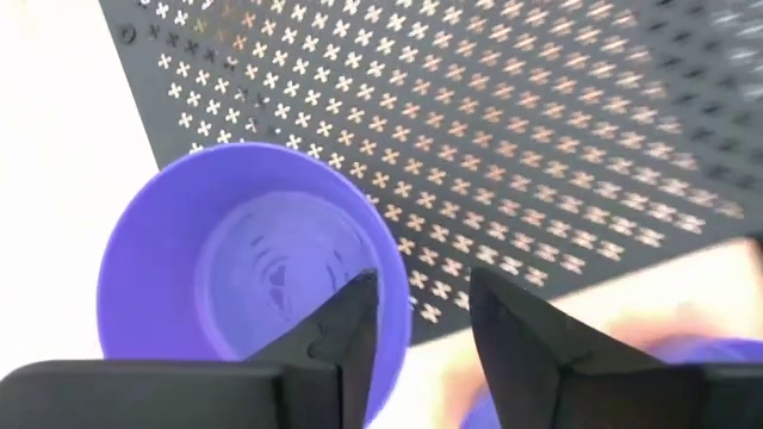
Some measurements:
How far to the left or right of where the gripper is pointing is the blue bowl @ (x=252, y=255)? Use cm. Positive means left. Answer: +7.5
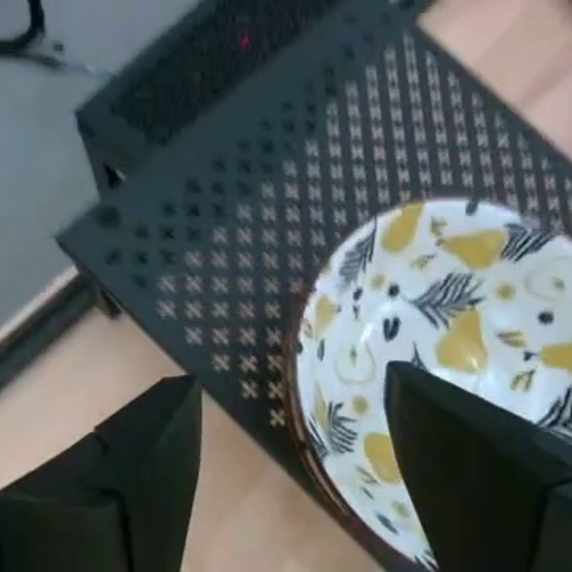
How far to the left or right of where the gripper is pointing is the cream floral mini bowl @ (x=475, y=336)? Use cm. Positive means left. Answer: -9.1
